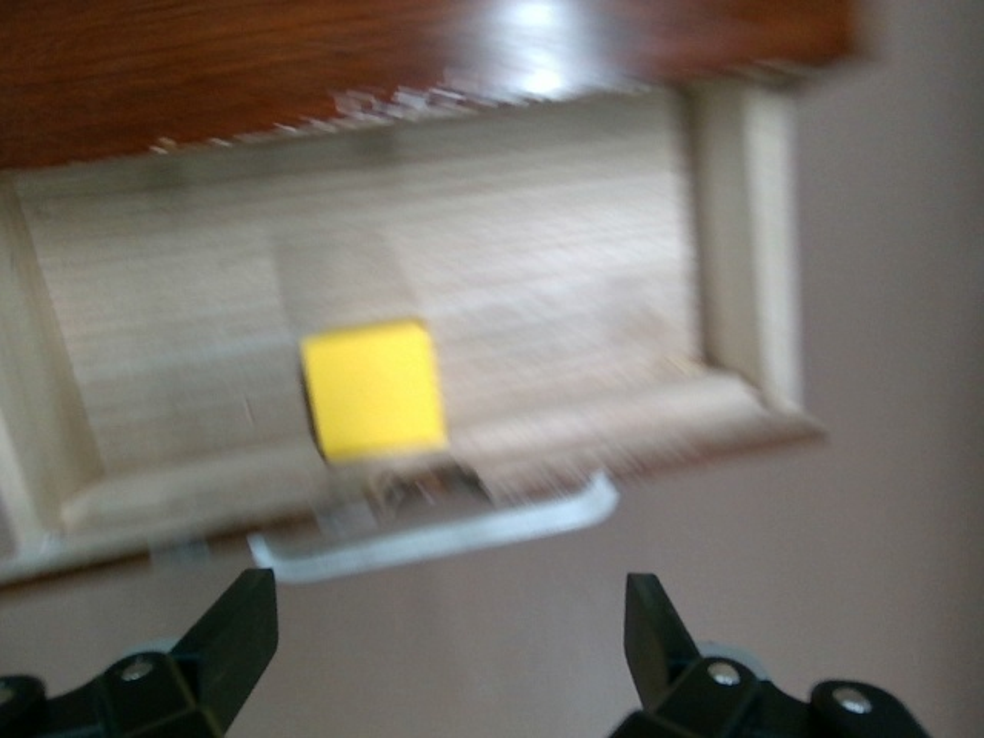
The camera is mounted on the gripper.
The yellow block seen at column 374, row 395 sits 0.25 m from the camera.
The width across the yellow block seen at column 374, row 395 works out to 0.05 m.
